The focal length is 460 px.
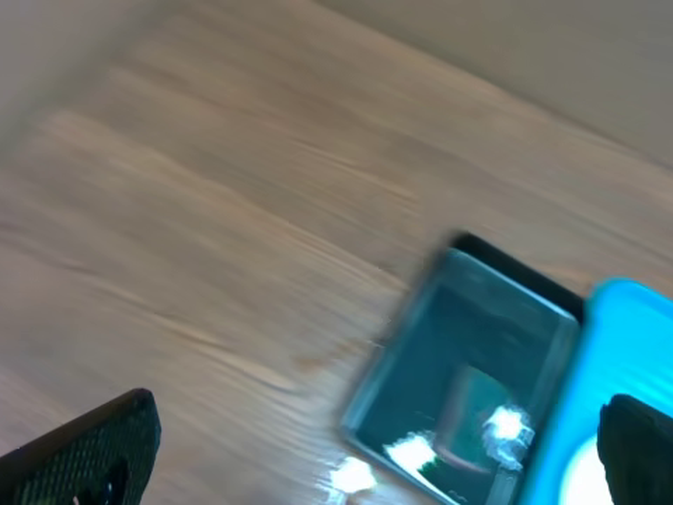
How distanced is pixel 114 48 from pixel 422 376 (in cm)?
60.7

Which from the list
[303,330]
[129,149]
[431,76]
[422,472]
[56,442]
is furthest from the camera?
[431,76]

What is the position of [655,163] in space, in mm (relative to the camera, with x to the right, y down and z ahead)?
(476, -133, 634)

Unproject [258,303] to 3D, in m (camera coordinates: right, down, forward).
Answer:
(-0.084, 0.057, 0.514)

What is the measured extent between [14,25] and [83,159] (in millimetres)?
154

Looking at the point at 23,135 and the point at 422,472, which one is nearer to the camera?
the point at 422,472

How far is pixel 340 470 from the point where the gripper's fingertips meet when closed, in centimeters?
39.1

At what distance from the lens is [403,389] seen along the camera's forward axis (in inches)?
18.56

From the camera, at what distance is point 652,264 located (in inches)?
22.01

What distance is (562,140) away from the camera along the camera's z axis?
0.642 metres

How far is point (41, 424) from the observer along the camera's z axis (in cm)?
45.2

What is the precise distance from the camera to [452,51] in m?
0.691

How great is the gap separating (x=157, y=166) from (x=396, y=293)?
13.16 inches

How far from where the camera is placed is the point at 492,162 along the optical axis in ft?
2.029

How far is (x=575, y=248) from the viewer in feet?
1.848

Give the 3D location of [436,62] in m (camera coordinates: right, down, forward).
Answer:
(0.157, -0.296, 0.696)

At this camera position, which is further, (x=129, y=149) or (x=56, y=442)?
(x=129, y=149)

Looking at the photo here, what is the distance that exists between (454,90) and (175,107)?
398mm

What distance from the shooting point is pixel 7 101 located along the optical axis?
22.59 inches

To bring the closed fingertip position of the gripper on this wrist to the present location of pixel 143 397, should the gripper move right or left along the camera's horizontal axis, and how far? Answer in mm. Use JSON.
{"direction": "left", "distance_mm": 47}

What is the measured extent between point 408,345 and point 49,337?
369 mm

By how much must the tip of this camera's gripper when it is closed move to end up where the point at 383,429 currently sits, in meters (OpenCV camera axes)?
(0.040, 0.144, 0.359)

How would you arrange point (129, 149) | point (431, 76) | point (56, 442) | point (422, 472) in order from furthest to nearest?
point (431, 76) → point (129, 149) → point (422, 472) → point (56, 442)

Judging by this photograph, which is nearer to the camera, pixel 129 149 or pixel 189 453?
pixel 189 453

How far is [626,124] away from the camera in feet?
2.048

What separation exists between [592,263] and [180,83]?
603 millimetres

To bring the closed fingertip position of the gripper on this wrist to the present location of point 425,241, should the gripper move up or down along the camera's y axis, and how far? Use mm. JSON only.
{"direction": "up", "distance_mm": 47}
